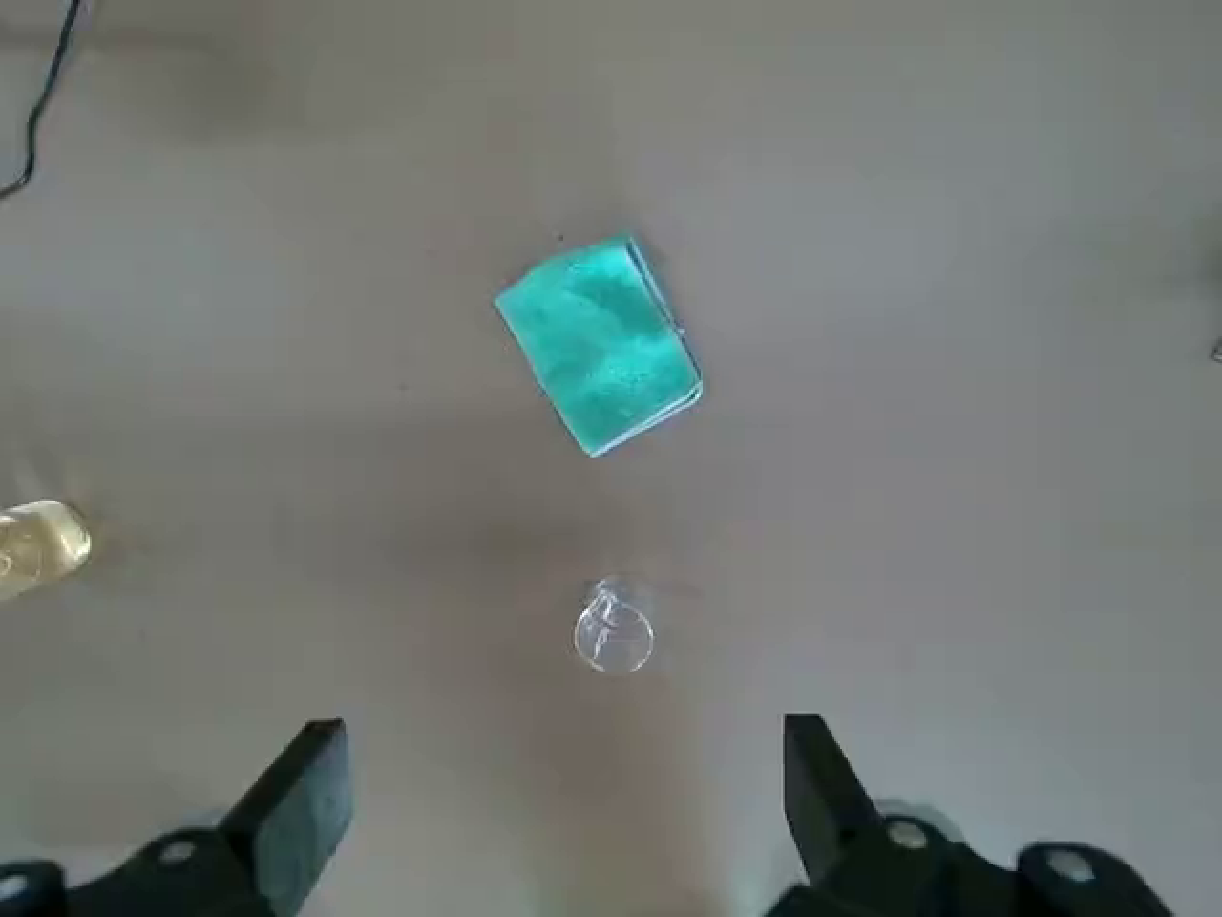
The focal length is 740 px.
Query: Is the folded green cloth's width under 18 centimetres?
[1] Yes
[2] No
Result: [1] Yes
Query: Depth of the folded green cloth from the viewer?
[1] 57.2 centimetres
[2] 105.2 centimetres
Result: [1] 57.2 centimetres
